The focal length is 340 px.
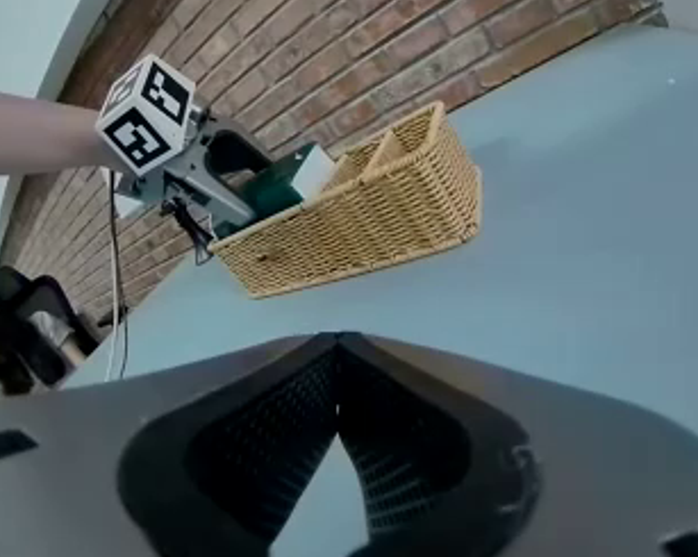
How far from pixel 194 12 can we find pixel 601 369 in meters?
0.874

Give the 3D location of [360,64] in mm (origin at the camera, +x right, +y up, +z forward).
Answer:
(23, 398, 562)

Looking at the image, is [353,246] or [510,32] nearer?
[353,246]

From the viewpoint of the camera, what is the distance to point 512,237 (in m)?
0.248

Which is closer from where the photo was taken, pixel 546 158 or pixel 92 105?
pixel 546 158

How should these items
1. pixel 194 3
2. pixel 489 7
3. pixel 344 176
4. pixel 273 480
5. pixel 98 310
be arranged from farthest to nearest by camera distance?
1. pixel 98 310
2. pixel 194 3
3. pixel 489 7
4. pixel 344 176
5. pixel 273 480

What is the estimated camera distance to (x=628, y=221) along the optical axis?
7.22 inches

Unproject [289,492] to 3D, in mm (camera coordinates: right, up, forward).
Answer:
(-16, -62, 96)

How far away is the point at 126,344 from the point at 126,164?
46.5cm

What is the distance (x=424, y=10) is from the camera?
46.4 centimetres

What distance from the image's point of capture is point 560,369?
0.159 metres

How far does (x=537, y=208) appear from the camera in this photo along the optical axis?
252 mm

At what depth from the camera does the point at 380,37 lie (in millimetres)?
517

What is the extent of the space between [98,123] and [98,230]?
129.4 cm

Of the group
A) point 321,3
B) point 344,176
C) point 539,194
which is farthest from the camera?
point 321,3

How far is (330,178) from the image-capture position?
359 millimetres

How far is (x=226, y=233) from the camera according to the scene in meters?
0.408

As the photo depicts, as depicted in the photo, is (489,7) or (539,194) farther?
(489,7)

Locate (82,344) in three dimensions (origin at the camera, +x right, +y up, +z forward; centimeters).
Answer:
(-98.0, -30.2, 114.3)

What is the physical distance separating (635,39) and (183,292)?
2.988 feet

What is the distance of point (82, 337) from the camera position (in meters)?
1.161

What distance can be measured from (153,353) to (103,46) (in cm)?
83.4

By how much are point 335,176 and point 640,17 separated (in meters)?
0.597
